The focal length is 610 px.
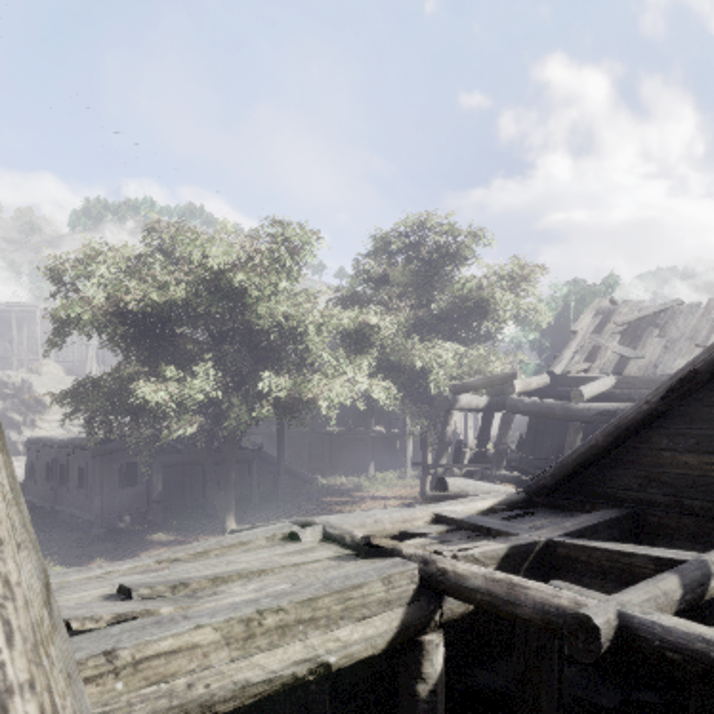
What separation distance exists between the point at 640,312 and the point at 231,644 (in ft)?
64.4

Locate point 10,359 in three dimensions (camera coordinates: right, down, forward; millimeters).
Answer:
(-35899, 938, 71239)

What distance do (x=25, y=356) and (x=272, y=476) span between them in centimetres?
4961

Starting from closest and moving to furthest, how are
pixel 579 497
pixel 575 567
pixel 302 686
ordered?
pixel 575 567 < pixel 302 686 < pixel 579 497

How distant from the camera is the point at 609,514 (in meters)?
8.87

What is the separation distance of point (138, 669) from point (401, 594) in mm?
2665

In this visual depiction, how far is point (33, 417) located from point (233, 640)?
138 ft

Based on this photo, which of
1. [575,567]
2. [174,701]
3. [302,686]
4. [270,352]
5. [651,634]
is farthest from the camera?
[270,352]

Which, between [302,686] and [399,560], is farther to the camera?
[302,686]

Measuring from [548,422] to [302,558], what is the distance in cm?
1373

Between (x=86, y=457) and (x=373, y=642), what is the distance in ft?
72.8

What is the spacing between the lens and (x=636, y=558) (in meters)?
6.58

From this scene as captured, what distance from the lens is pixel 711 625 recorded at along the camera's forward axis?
581cm

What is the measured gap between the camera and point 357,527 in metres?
8.65

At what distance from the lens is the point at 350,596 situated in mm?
5920

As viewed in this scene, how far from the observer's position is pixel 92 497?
24.8 m

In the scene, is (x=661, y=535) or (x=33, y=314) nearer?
(x=661, y=535)

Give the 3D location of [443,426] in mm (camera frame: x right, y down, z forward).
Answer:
(2923, 2342, 19568)

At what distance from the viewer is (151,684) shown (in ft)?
15.9

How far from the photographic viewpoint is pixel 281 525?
8639 millimetres

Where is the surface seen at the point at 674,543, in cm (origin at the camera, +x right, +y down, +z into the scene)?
(491, 288, 857)

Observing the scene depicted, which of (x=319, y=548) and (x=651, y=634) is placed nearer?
(x=651, y=634)

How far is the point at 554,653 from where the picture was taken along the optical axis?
7590 millimetres
